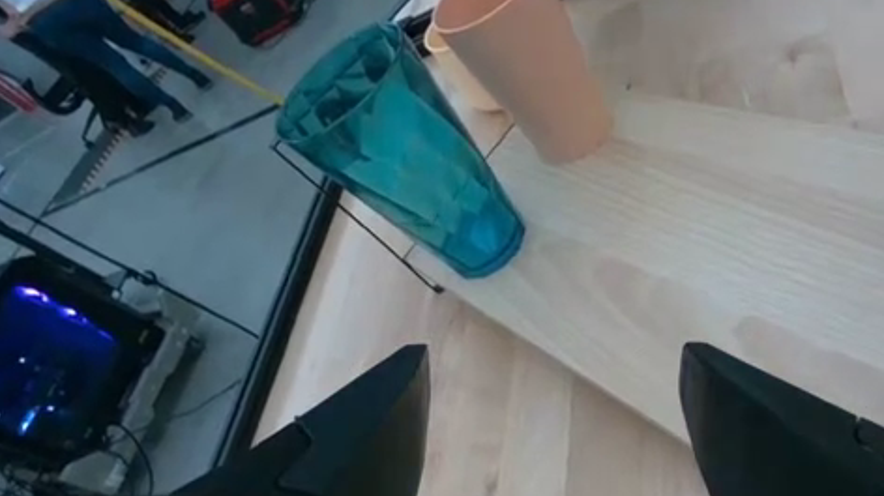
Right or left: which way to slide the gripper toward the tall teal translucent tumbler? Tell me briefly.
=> Left for the tall teal translucent tumbler.
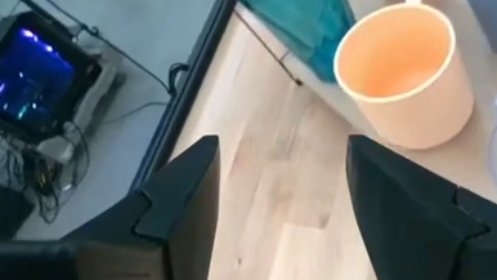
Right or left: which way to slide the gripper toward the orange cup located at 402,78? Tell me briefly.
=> Right for the orange cup located at 402,78.
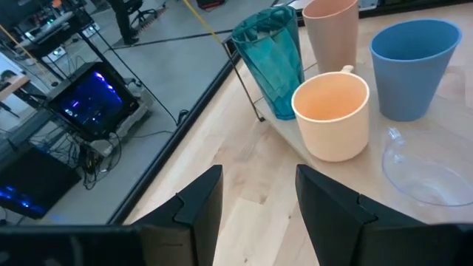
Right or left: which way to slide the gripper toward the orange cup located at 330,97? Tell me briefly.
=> Right for the orange cup located at 330,97.
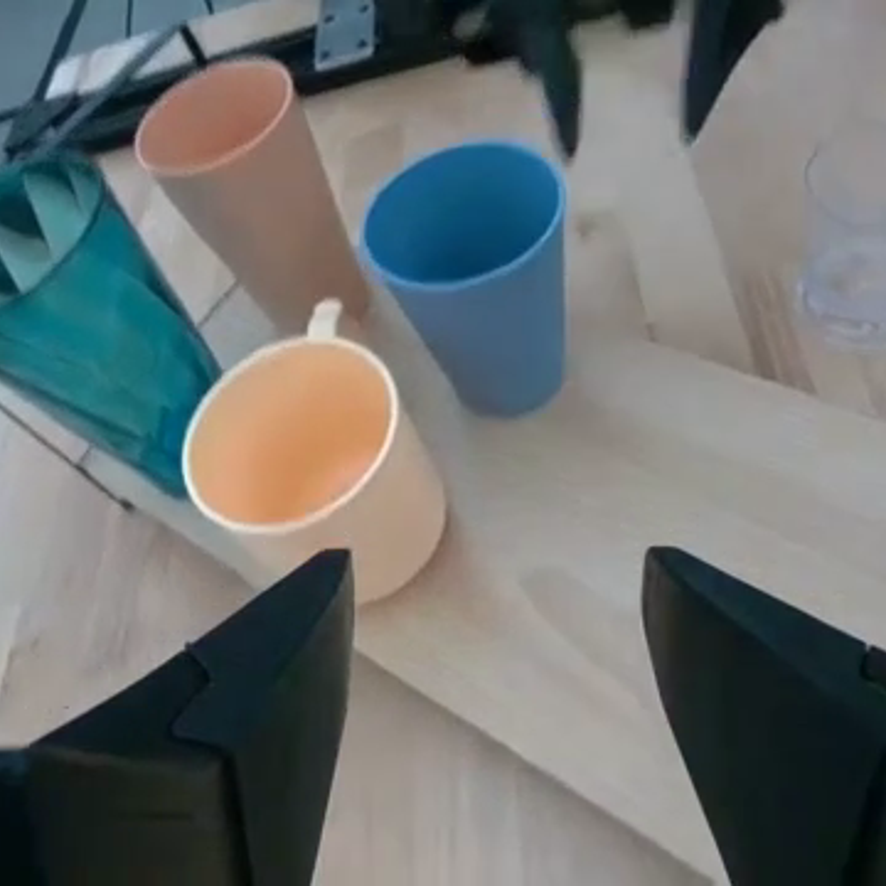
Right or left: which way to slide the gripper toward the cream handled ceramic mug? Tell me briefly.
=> Left for the cream handled ceramic mug.
